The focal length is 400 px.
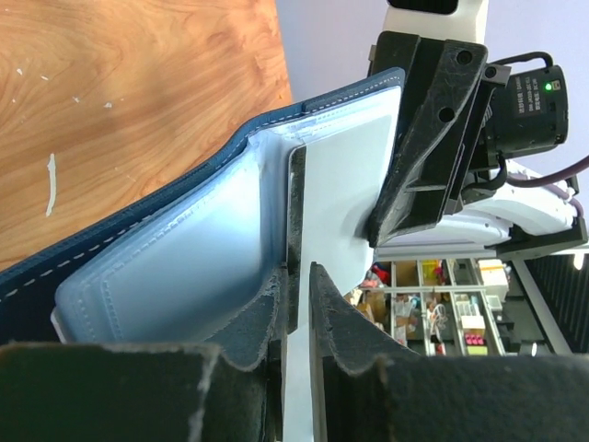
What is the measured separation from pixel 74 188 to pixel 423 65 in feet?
0.672

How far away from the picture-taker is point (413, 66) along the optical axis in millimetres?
213

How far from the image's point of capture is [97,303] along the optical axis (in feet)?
0.304

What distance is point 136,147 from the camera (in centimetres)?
28.1

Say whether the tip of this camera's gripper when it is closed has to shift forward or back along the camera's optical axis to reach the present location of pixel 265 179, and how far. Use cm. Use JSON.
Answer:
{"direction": "back", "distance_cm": 2.4}

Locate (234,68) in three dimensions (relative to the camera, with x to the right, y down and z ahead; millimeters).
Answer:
(-69, -176, 462)

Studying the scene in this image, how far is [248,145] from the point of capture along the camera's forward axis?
0.121 metres

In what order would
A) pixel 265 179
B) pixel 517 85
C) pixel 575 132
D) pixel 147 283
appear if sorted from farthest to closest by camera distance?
1. pixel 575 132
2. pixel 517 85
3. pixel 265 179
4. pixel 147 283

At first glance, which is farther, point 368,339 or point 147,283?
point 147,283

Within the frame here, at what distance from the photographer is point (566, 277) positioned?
4.214 metres

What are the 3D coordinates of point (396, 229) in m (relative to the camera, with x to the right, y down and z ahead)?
(0.052, 0.004, 0.201)

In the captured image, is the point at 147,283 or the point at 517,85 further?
the point at 517,85

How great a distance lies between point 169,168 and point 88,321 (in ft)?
0.799

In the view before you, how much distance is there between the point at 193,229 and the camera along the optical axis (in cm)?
11.1

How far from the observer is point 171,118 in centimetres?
32.8

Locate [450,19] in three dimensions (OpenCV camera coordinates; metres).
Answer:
(0.087, -0.113, 0.220)

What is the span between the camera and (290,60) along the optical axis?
2.359 feet

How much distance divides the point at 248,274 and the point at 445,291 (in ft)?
17.004

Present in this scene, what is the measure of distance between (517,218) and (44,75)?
1.546 feet

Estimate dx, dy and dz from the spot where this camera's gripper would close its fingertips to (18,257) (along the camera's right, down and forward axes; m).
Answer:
(-0.134, -0.002, 0.042)

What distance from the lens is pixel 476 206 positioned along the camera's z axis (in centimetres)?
42.8

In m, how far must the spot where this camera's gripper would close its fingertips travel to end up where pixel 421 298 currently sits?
5.131

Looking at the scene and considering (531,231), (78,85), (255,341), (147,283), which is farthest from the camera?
(531,231)

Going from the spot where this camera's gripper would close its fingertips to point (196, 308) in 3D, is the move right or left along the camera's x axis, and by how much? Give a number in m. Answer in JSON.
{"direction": "left", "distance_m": 0.032}

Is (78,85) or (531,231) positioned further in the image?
(531,231)

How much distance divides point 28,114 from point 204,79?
0.209m

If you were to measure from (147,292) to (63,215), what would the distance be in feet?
0.478
